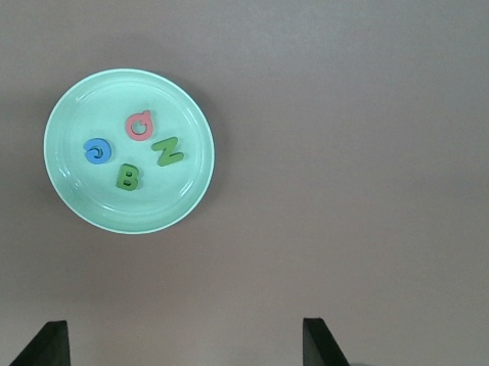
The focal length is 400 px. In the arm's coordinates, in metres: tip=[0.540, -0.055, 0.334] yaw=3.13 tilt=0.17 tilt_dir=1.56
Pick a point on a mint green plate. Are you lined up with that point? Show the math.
Mint green plate: at (140, 197)
Spot straight below the gripper: (199, 153)
Offset right in the picture: about -0.075 m
Offset up in the picture: about -0.057 m
Picture right, in the arm's axes = (cos(yaw), sin(yaw)) = (cos(3.13), sin(3.13)) = (-1.000, 0.012)
Picture up, in the arm's axes = (-sin(yaw), cos(yaw)) = (-0.012, -1.000)
Move = offset right * picture right + offset up * picture up = -0.075 * (-1.000, 0.012) + (-0.057) * (-0.012, -1.000) = (0.076, 0.056) m
New position = tip + move = (0.540, -0.055) + (0.076, 0.056) = (0.616, 0.001) m
Distance to move = sqrt(0.076^2 + 0.056^2) = 0.094 m
Lined up (within 0.02 m)? 0.094 >= 0.02, so no
